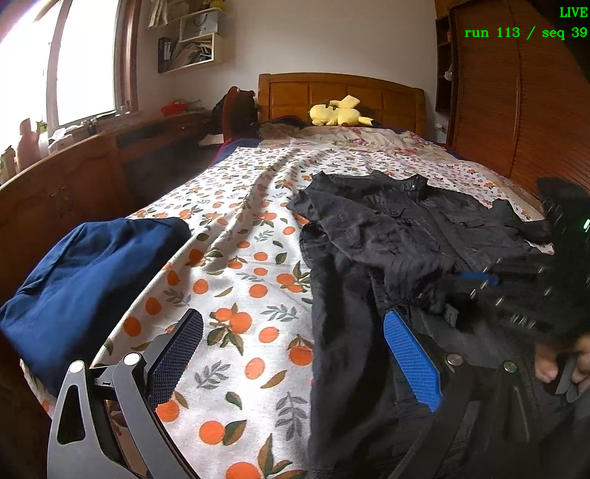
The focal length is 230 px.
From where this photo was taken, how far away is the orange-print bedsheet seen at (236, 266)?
roughly 308 mm
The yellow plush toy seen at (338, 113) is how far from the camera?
roughly 1476 mm
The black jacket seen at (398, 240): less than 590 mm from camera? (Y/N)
Y
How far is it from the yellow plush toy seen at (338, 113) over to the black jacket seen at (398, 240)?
roughly 1568 mm
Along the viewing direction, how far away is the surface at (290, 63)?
roughly 1480 mm
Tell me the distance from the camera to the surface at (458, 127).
roughly 1216 mm
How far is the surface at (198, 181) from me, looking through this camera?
roughly 650 mm
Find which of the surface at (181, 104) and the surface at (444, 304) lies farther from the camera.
the surface at (181, 104)
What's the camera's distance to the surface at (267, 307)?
roughly 234 mm
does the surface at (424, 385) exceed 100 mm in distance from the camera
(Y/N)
N
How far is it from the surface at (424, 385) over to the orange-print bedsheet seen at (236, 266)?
roughly 278 mm
